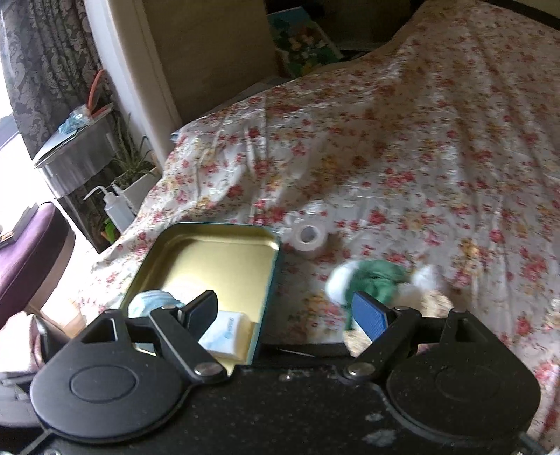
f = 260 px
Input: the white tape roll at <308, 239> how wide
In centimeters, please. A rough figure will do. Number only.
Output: 5
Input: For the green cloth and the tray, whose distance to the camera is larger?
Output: tray
